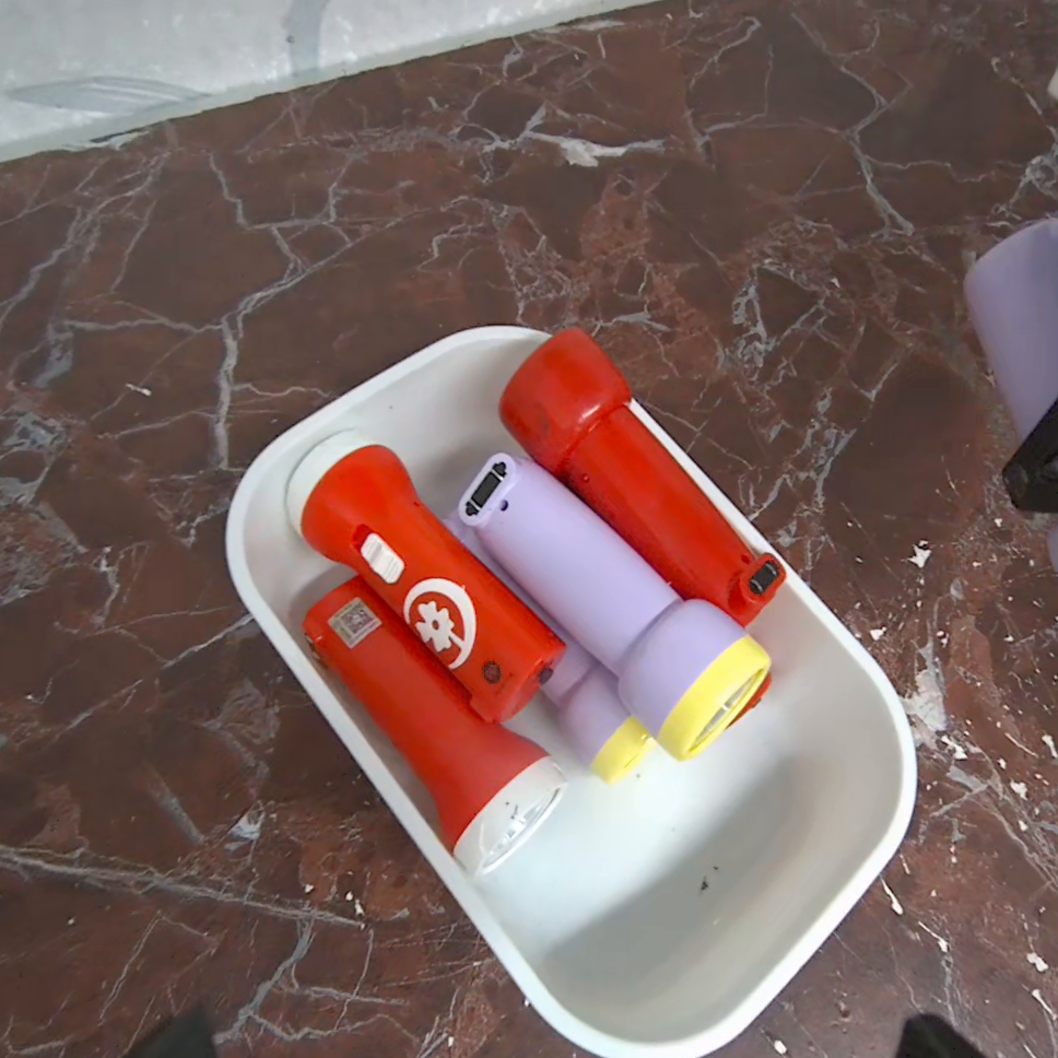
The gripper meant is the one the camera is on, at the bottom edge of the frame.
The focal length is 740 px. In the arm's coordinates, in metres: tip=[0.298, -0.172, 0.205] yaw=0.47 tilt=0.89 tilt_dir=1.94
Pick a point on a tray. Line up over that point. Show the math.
Tray: pixel (644, 894)
Spot straight below the gripper: (486, 1005)
Offset right in the picture ≈ 0.062 m
Offset up in the picture ≈ 0.037 m
Picture right, in the arm's axes = (cos(yaw), sin(yaw)) = (cos(0.47), sin(0.47)) = (0.892, 0.453)
Picture up, in the arm's axes = (-sin(yaw), cos(yaw)) = (-0.453, 0.892)
Move = offset right × picture right + offset up × picture up = 0.062 × (0.892, 0.453) + 0.037 × (-0.453, 0.892) = (0.039, 0.061) m
Goal = tip + move = (0.298, -0.172) + (0.039, 0.061) = (0.337, -0.111) m
Length of the move = √(0.039² + 0.061²) = 0.072 m
Lined up before the move (within 0.02 m)? 0.072 ≥ 0.02, so no
